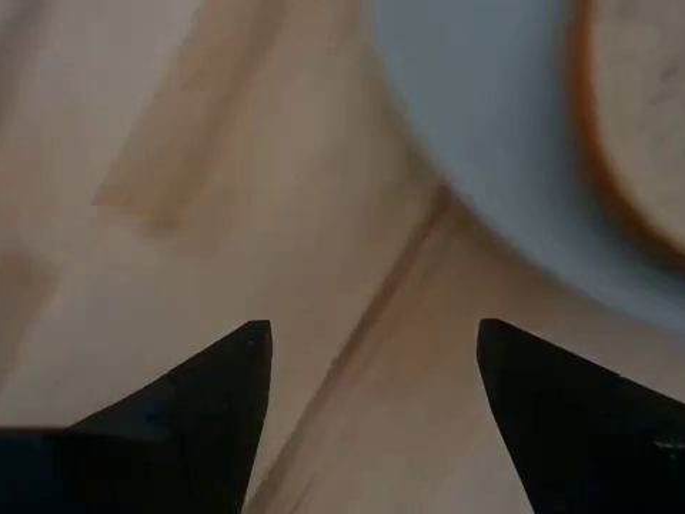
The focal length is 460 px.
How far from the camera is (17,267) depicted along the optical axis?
0.16m

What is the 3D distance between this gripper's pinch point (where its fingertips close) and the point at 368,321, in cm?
3.5

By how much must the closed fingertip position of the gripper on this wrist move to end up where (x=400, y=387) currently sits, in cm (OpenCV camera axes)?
(0.9, 2.1, 3.6)

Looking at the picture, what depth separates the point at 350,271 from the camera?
144mm

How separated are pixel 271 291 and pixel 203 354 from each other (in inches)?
2.60

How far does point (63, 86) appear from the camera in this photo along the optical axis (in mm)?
150

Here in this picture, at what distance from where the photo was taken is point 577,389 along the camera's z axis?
71mm

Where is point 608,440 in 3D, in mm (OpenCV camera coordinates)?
(37, 25, 63)

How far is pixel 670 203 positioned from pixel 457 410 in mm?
85

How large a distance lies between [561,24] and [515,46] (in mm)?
14

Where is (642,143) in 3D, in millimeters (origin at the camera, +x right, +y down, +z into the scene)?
(84, -32, 128)

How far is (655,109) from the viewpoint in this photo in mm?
128

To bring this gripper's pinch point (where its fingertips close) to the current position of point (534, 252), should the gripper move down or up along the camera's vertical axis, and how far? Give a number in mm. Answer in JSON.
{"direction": "up", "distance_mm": 22}

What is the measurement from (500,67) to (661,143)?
0.05m

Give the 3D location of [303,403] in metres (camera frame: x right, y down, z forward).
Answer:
(-0.013, 0.048, 0.150)

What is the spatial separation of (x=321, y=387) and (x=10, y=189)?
12.5 centimetres

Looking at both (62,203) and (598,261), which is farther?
(62,203)

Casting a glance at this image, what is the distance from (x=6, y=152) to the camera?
0.15 m

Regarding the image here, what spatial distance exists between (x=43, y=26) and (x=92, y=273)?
0.268 ft

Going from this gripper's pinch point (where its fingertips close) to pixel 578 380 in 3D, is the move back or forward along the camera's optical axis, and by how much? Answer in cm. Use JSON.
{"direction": "back", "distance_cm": 3.6}

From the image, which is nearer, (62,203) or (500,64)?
(500,64)

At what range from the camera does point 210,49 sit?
0.14 m

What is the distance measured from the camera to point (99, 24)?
146mm

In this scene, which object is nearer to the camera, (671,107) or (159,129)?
(671,107)

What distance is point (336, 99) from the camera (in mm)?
140
